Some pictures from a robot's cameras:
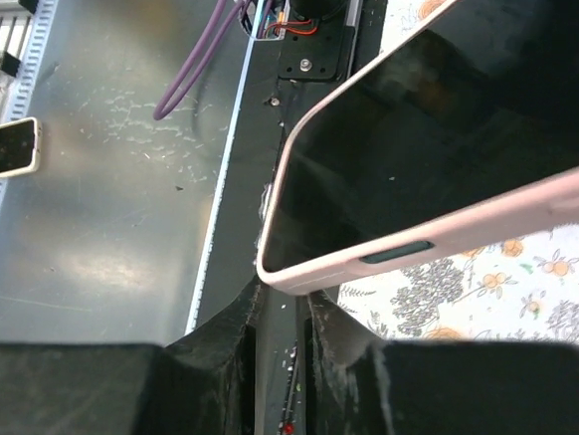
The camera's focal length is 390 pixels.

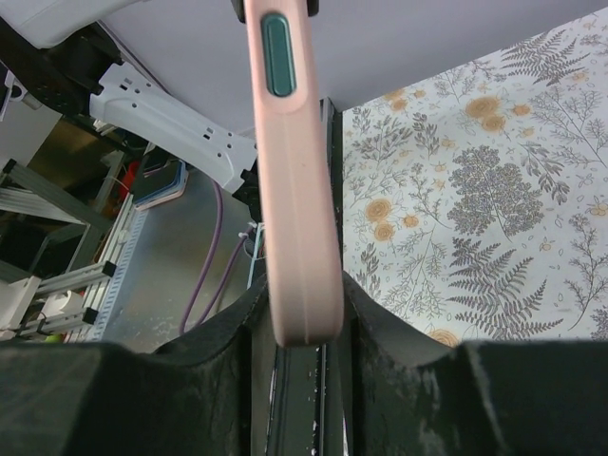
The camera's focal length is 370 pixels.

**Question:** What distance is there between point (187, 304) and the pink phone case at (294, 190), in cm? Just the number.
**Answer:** 61.6

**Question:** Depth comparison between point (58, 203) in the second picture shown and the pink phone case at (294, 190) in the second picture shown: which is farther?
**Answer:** point (58, 203) in the second picture shown

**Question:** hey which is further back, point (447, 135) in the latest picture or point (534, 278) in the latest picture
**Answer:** point (447, 135) in the latest picture

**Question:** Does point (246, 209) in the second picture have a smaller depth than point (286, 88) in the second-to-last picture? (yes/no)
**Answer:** No

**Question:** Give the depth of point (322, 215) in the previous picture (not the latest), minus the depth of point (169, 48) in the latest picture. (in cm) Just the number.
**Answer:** -57.8

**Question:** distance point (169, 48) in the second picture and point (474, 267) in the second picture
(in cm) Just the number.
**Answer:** 65.5

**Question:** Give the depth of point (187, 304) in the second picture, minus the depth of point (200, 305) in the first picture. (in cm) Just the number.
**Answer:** 18.7

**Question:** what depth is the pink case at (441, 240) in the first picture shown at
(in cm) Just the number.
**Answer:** 8.7

